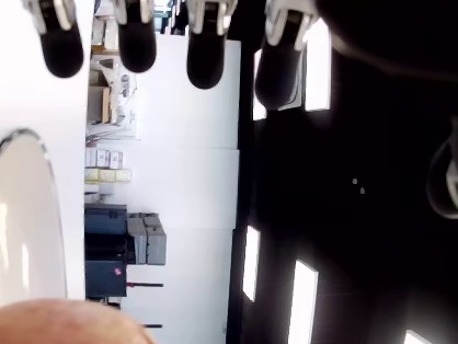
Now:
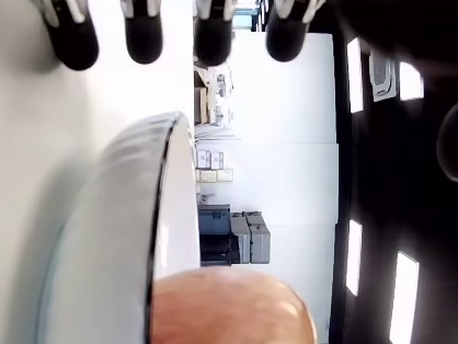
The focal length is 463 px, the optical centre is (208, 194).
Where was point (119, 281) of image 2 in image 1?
out of view
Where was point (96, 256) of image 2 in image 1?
out of view
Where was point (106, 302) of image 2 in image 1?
out of view
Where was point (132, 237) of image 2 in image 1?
out of view
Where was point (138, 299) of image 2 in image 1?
out of view
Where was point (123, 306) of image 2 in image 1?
out of view
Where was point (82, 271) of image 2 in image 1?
out of view
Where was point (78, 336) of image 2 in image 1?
out of view
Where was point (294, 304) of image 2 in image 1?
out of view
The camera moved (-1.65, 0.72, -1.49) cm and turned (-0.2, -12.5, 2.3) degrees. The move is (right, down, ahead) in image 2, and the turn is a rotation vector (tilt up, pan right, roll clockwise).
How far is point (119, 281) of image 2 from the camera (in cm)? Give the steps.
Same point in image 1: out of view, so can't triangulate
Estimated depth ≈ 8.9 cm
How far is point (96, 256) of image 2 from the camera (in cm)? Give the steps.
Same point in image 1: out of view, so can't triangulate
Estimated depth ≈ 9.4 cm
